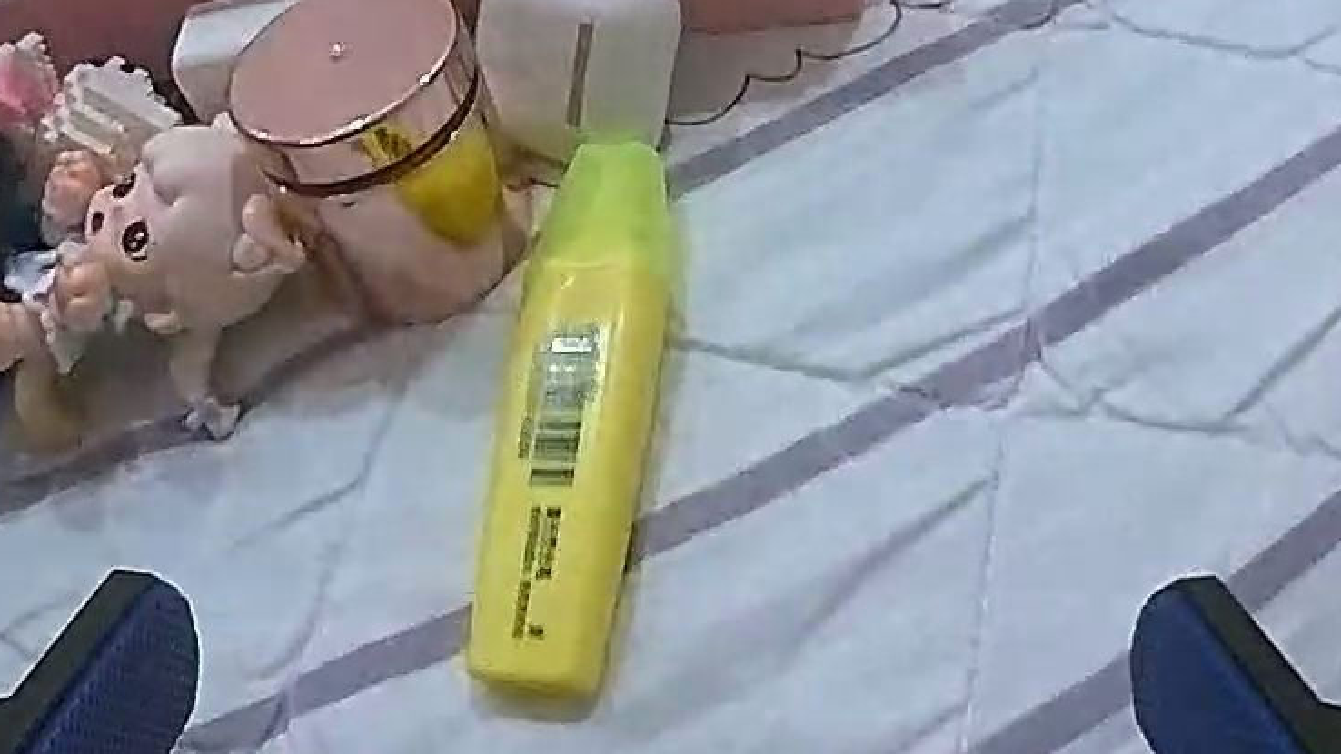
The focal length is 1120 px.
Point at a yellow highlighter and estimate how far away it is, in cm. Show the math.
Location: (571, 415)
Edge pixels: (499, 405), (652, 431)
Size in pixels = sqrt((652 - 499)^2 + (431 - 405)^2) = 155 px
Real size ≈ 2.6 cm
Depth = focal length * real size / size in pixels = 1120 * 2.6 / 155 = 18.8 cm
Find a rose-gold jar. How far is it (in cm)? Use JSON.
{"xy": [360, 102], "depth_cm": 18.3}
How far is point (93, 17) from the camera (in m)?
0.24
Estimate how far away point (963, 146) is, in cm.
21.7
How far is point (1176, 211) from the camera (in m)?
0.20
